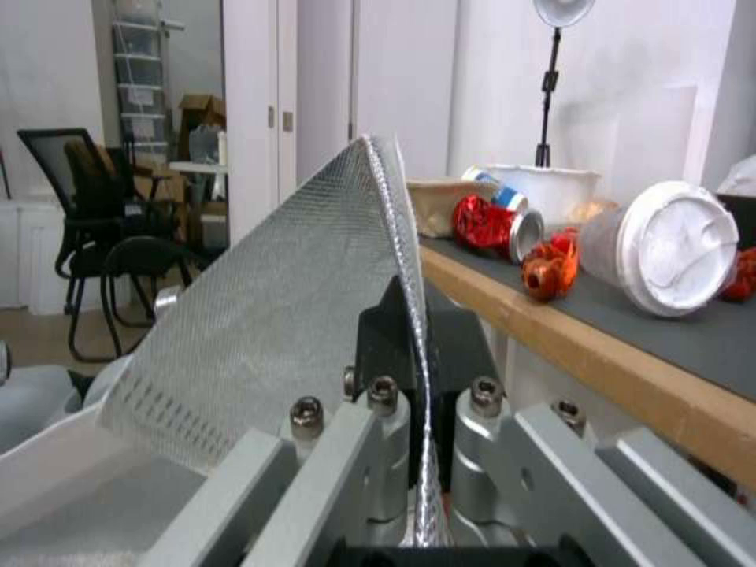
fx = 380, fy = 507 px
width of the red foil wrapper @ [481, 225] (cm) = 6
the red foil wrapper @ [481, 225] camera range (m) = 0.52
